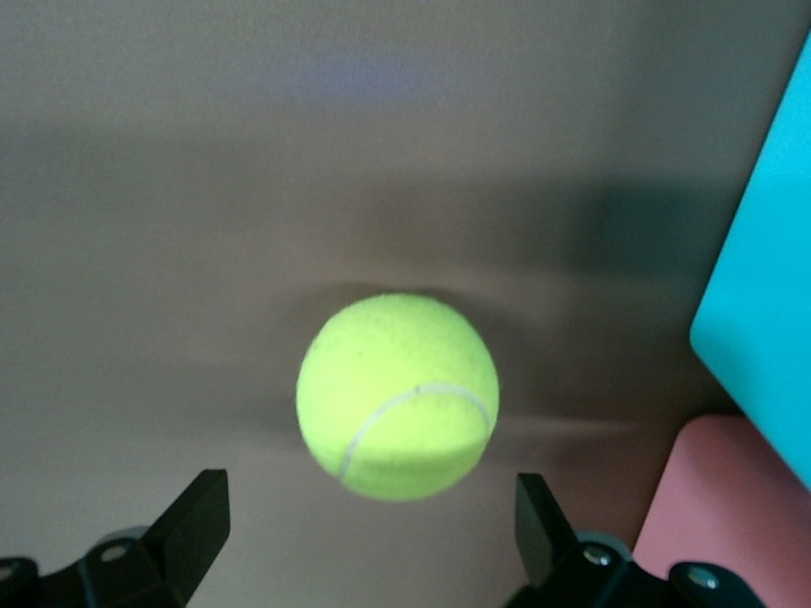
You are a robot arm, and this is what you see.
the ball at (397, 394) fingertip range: 4.1 cm
